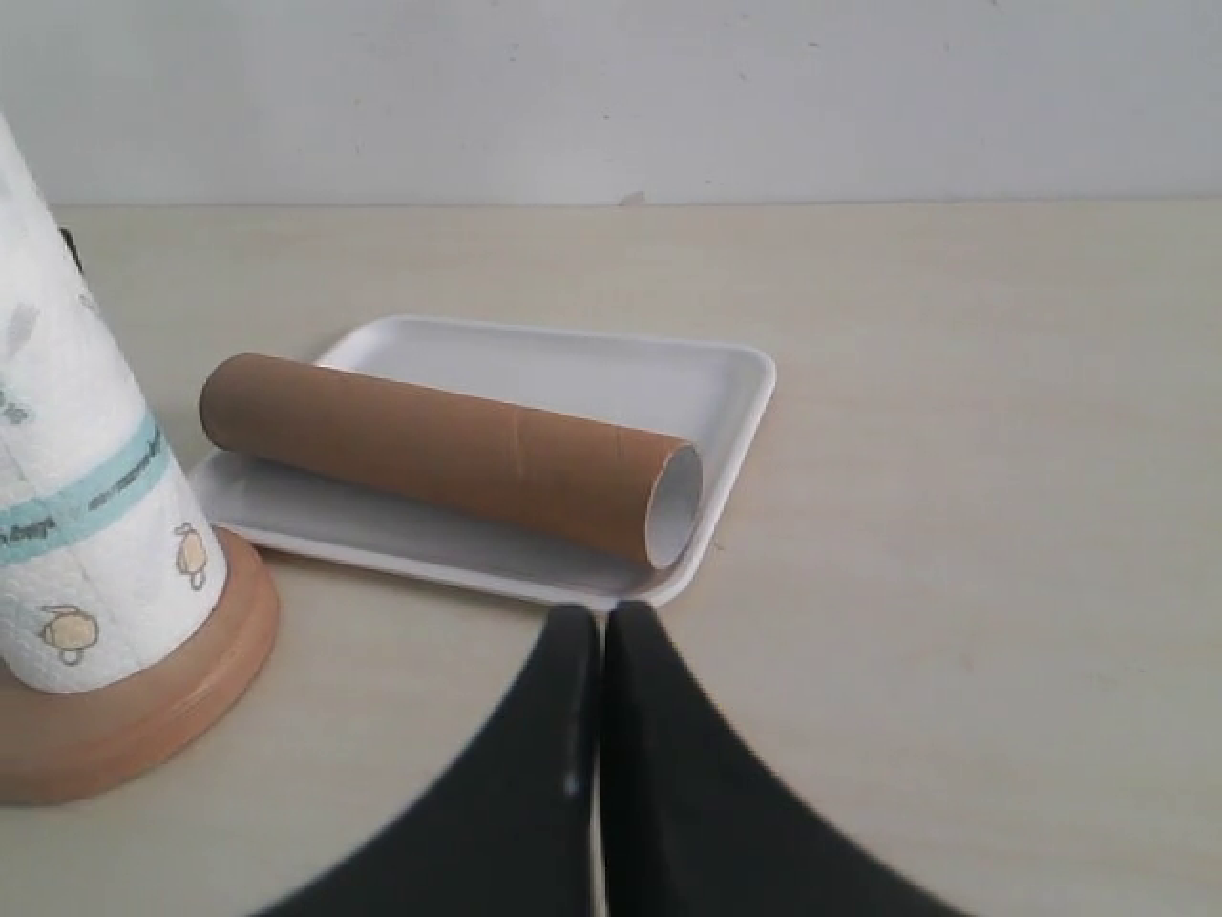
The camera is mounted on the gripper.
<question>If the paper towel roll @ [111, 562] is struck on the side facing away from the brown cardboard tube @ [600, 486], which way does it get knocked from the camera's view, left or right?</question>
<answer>right</answer>
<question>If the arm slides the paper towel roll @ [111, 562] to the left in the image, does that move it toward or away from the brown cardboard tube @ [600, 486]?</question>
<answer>away from</answer>
